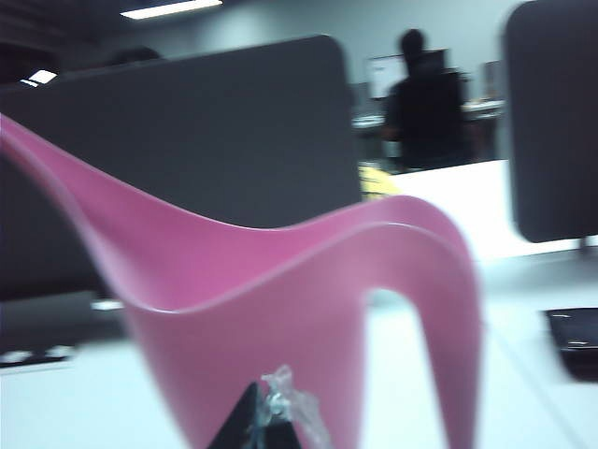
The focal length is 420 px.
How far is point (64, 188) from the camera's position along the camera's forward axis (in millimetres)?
269

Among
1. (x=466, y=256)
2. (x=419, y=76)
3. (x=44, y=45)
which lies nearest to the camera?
(x=466, y=256)

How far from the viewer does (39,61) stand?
456.0cm

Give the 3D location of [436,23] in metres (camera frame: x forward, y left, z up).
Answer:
(3.878, -1.202, 1.808)

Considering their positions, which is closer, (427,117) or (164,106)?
(164,106)

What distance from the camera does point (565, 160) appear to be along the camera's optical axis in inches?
22.52

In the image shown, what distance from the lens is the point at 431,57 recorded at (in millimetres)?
2751

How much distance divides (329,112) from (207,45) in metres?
4.47

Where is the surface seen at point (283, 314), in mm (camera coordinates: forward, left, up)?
(194, 9, -42)

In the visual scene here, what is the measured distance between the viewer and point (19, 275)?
0.65 meters

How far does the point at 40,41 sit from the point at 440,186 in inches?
197.25

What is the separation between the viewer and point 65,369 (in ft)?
1.71

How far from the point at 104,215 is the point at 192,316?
0.429ft

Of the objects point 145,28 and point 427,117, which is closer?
point 427,117

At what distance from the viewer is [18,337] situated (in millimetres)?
623

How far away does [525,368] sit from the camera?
0.40 meters

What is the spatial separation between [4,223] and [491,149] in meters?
3.58
